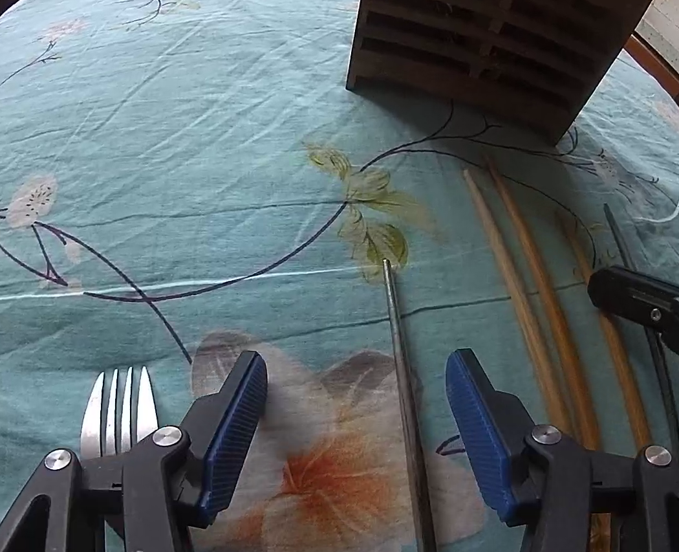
1. Camera-to-point x=380, y=219 range? Answer in a sentence.
The distance between the lens and point x=380, y=219 is 18.1 centimetres.
2. How far does point x=520, y=250 lie from the point of view of this shot? Answer in a sentence.
Point x=520, y=250 sits 18.5 centimetres from the camera.
3. Measure the straight-line distance from point x=372, y=438 to point x=71, y=213. Answer in a sentence.
The Euclidean distance from point x=372, y=438 to point x=71, y=213 measures 16.5 centimetres.
4. Could you estimate how far point x=372, y=438 is from the camera? Answer in a sentence.
The depth of point x=372, y=438 is 13.4 centimetres.
5. How much more depth does point x=368, y=136 have than point x=638, y=524? Answer in a sentence.
The difference in camera distance, point x=368, y=136 minus point x=638, y=524, is 15.8 centimetres.
6. Given 28 centimetres, is point x=71, y=213 nearer the camera than that? (yes/no)
Yes.
7. Point x=450, y=60 — depth? Answer in a sentence.
Point x=450, y=60 is at a depth of 20.8 centimetres.
